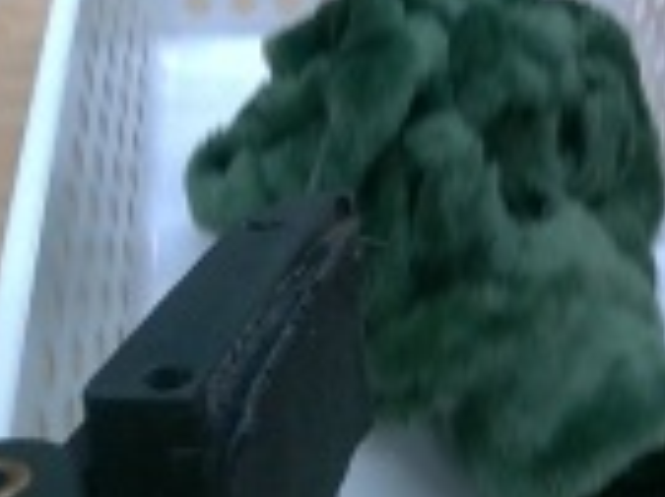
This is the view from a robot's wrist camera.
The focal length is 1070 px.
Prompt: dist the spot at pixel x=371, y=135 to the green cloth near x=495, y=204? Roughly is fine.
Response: 3cm

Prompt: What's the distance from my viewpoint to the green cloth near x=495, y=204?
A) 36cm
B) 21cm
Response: B

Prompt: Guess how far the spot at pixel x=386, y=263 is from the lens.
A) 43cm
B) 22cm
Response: B

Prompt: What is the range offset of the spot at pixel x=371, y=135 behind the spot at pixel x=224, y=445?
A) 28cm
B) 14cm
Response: B

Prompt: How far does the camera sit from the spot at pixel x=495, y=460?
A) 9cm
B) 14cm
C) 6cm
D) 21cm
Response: D

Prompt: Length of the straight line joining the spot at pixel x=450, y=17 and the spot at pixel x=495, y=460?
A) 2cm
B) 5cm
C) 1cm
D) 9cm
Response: D

